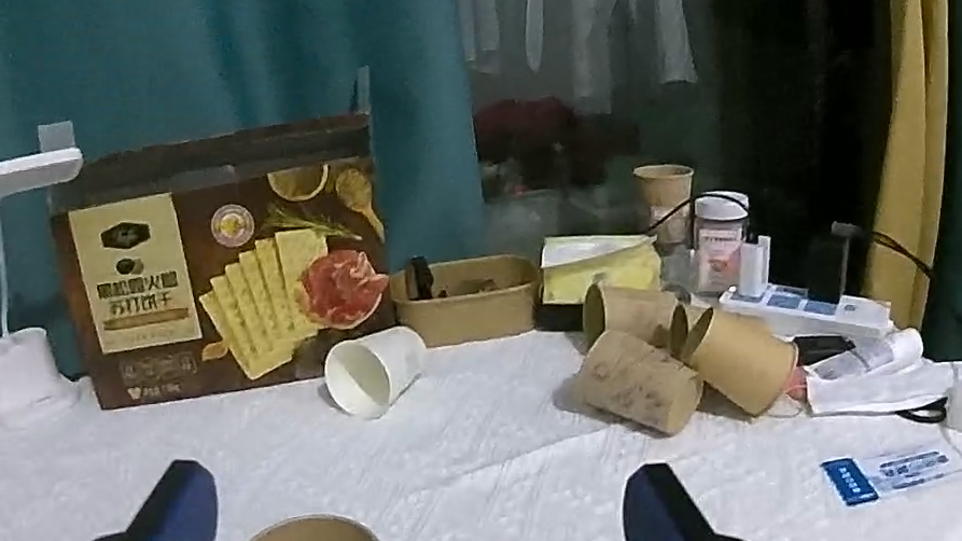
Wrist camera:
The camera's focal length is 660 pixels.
Question: If the arm picks up the white desk lamp and sets it down on the white cup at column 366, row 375, is its sideways motion in the image rightward?
Answer: Yes.

Question: To slide the white cup horizontally in the image until it touches the white desk lamp, which way does the white cup move, right or left?
Answer: Left.

